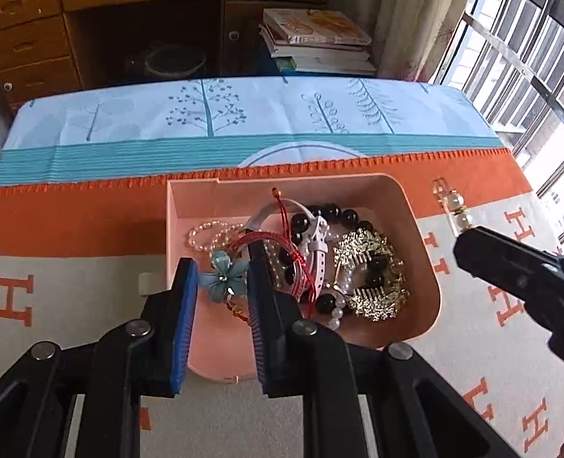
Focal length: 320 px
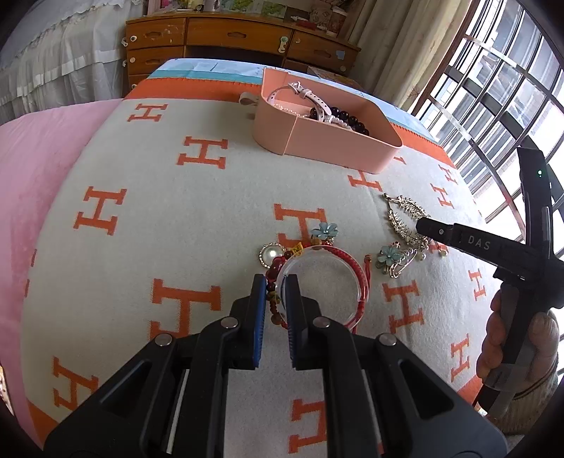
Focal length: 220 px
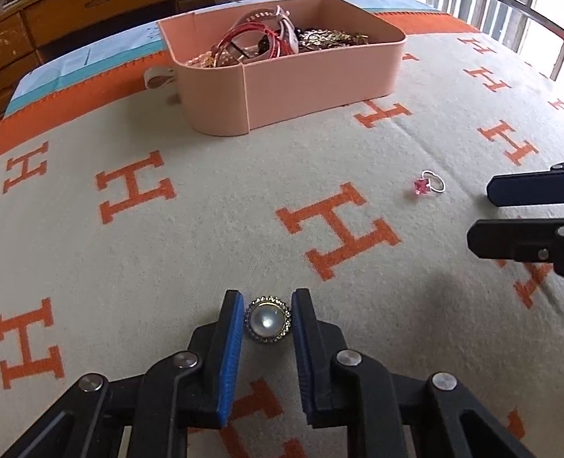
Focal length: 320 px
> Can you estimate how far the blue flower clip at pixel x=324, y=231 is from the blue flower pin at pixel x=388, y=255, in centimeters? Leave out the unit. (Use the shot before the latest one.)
6.3
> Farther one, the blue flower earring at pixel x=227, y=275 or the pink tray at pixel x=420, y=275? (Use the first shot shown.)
pink tray
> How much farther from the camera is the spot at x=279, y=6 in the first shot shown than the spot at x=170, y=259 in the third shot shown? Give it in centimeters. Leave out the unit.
64.4
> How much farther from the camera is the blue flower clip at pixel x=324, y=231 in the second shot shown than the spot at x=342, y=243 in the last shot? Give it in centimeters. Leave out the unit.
2.4
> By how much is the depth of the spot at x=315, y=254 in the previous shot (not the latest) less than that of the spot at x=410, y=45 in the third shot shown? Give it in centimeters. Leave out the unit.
13.0
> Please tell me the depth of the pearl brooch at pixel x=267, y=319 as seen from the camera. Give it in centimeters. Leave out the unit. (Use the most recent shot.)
12.5
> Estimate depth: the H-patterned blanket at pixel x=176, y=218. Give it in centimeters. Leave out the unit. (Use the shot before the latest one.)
15.1
